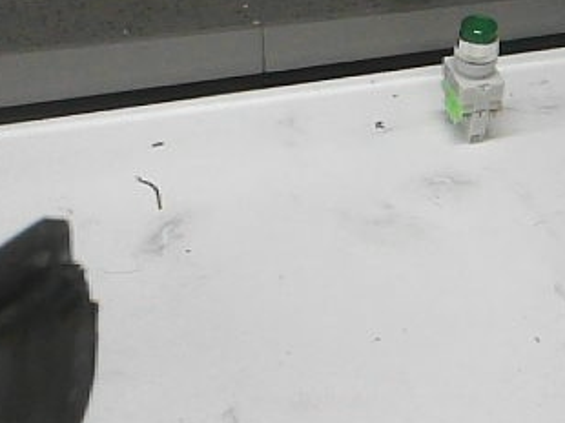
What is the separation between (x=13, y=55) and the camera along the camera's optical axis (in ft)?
1.90

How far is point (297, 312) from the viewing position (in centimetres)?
48.2

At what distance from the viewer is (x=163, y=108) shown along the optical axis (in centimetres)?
61.6

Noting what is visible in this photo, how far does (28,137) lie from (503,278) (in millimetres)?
316

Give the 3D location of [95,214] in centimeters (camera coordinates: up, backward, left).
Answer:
(0.0, -54.2, 10.8)

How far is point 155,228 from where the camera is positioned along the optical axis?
1.743 ft

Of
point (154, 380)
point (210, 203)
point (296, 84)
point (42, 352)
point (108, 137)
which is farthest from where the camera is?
point (296, 84)

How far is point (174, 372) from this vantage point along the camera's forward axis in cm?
45.8

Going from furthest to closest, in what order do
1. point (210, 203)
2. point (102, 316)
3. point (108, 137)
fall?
point (108, 137) → point (210, 203) → point (102, 316)

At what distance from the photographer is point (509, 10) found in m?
0.63

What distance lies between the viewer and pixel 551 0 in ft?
2.06

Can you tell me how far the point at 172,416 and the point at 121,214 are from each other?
14.4 cm

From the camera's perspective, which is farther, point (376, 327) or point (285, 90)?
point (285, 90)

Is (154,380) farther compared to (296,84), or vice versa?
(296,84)

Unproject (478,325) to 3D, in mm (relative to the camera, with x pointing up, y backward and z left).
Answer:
(-59, -470, -102)

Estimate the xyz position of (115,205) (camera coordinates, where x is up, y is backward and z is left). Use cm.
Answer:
(0.5, -54.8, 9.8)

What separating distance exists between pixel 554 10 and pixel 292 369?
1.133 ft

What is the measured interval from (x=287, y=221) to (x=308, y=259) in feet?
0.11

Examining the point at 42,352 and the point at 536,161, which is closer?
the point at 42,352

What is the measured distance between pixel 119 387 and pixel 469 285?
0.19m

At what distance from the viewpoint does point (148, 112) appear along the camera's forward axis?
615 mm

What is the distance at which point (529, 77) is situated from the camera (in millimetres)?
627

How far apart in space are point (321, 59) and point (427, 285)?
209 mm
